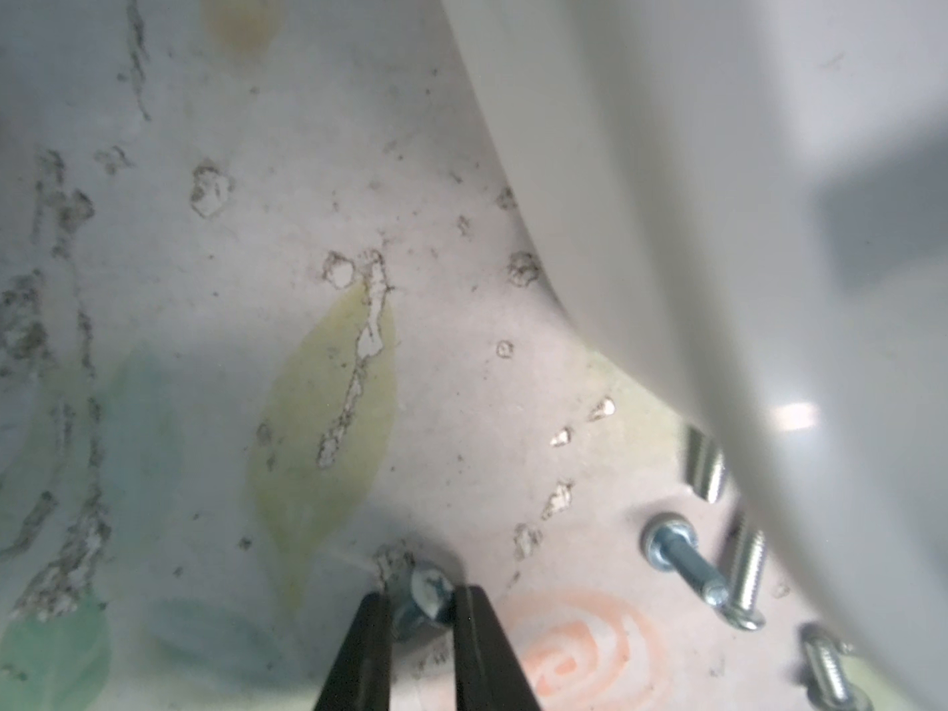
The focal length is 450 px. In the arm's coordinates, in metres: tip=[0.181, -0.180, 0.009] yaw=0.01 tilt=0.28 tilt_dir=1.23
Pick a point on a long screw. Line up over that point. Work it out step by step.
Long screw: at (742, 614)
Spot straight below the gripper: (425, 587)
Gap right in the image ≈ 0.074 m
Gap up in the image ≈ -0.012 m
Image right, in the arm's axes = (cos(yaw), sin(yaw)) = (cos(0.01), sin(0.01)) = (1.000, 0.010)
Image up, in the arm's axes = (-sin(yaw), cos(yaw)) = (-0.010, 1.000)
Move = gap right * image right + gap up * image up = 0.074 * (1.000, 0.010) + (-0.012) * (-0.010, 1.000) = (0.074, -0.011) m
Goal = tip + move = (0.181, -0.180) + (0.074, -0.011) = (0.255, -0.191) m
Length of the move = sqrt(0.074^2 + (-0.011)^2) = 0.075 m
Lined up before moving (within 0.02 m)? 0.075 >= 0.02, so no
